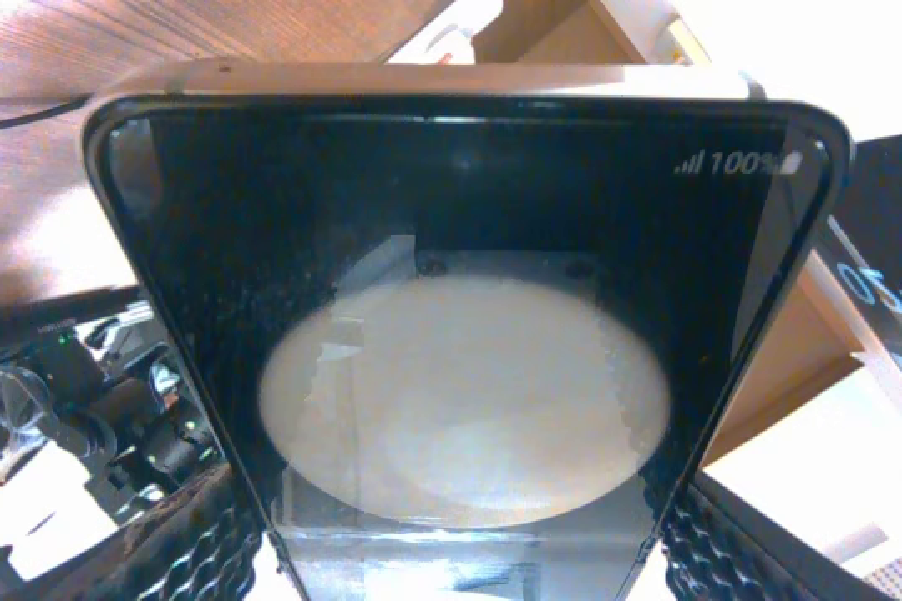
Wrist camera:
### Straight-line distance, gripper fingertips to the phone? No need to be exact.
0.05 metres

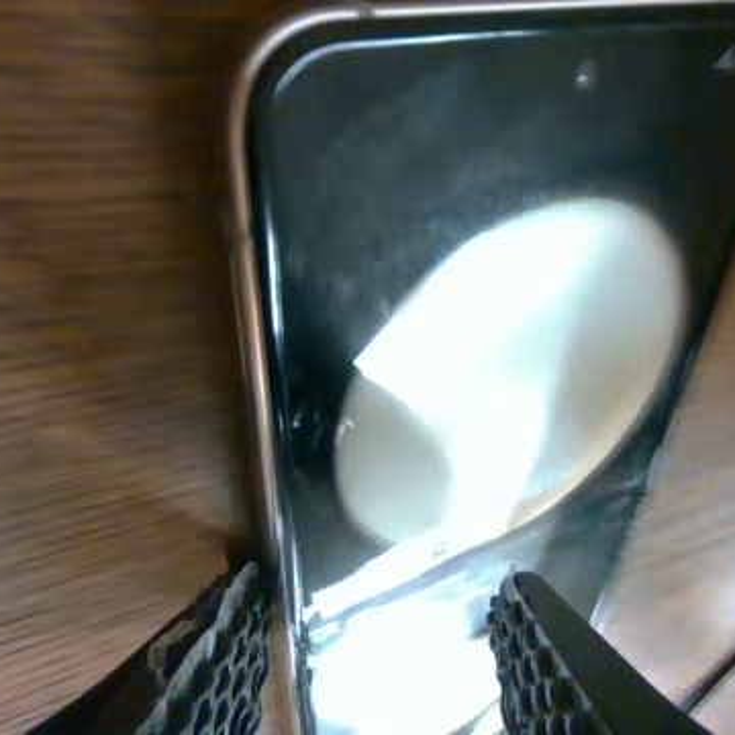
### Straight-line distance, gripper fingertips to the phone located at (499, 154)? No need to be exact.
0.06 metres

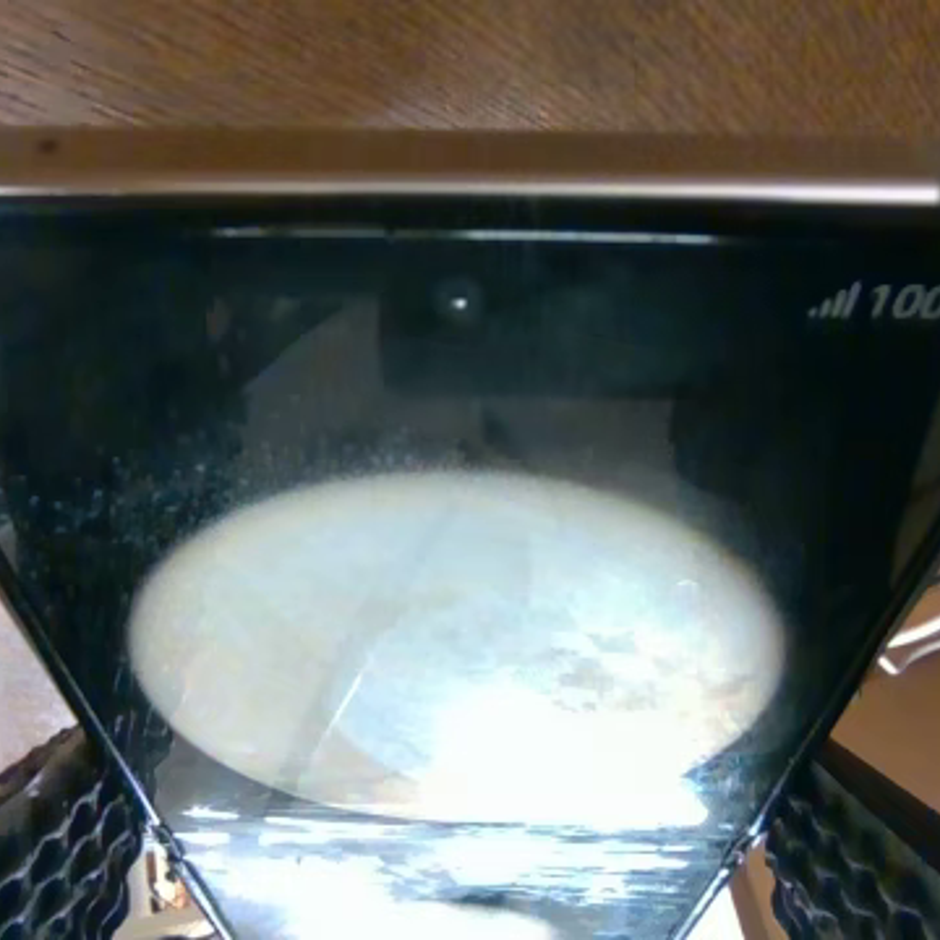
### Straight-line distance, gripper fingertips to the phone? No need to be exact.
0.05 metres

